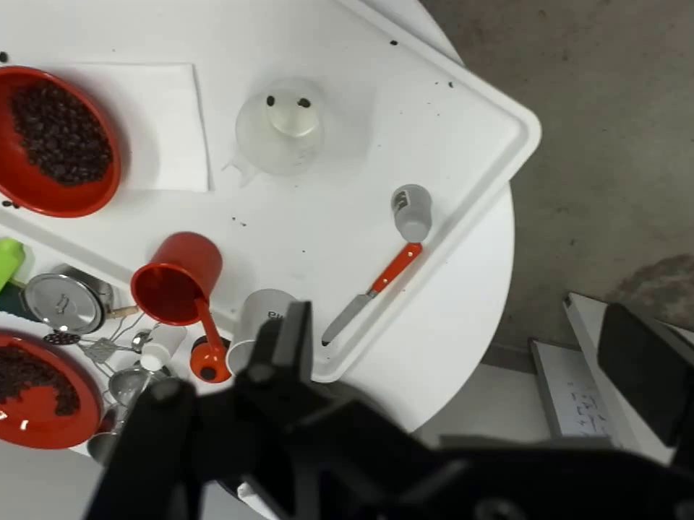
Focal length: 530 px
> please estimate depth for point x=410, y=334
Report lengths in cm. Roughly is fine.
~71 cm
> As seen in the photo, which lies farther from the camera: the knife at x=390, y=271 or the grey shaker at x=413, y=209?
the knife
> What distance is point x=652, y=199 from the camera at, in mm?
~1595 mm
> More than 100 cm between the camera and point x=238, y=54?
no
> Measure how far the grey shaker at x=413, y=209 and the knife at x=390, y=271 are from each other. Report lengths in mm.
~114 mm
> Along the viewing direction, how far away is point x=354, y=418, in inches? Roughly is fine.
~4 in
